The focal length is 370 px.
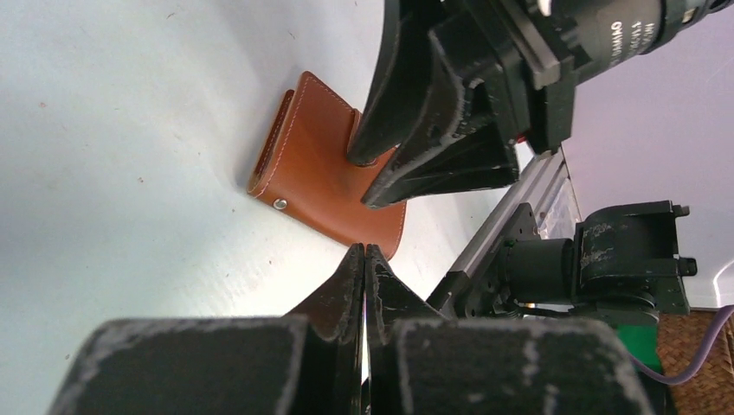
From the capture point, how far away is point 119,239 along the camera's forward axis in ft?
0.486

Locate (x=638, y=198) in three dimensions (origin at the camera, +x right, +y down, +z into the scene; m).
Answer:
(0.419, -0.016, 0.572)

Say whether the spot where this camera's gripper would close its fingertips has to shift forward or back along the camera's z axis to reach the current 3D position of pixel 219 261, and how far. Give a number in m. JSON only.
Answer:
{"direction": "forward", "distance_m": 0.027}

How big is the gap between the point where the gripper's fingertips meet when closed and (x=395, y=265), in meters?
0.125

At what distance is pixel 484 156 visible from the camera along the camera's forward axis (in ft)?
0.558

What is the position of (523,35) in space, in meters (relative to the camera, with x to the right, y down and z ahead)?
(0.042, -0.047, 0.100)

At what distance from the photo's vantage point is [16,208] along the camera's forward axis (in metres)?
0.127

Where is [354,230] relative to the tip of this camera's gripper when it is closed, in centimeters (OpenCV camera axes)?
(-0.7, -0.5, 7.5)

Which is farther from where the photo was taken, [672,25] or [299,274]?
[299,274]

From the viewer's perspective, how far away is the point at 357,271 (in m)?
0.112

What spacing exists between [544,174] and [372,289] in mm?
493

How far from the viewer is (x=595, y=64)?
129mm

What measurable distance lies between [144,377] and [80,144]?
0.150 m

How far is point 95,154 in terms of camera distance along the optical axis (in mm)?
146

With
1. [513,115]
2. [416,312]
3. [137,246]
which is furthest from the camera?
[137,246]

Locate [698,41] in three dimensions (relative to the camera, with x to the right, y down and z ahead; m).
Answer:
(0.409, -0.208, 0.457)

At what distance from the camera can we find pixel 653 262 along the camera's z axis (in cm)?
27.0

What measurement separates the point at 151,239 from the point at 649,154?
63.9cm

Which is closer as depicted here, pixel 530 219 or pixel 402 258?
pixel 402 258

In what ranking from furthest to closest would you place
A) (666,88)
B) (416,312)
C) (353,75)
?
(666,88) → (353,75) → (416,312)

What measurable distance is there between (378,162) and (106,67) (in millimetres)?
148

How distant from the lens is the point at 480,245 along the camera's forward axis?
1.174 feet

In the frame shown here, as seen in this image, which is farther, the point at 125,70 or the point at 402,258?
the point at 402,258

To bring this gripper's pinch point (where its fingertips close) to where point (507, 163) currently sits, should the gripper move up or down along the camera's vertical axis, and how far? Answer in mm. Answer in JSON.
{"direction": "up", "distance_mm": 38}

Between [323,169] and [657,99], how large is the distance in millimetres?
531

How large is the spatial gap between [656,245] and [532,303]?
0.119 meters

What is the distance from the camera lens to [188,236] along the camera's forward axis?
0.550ft
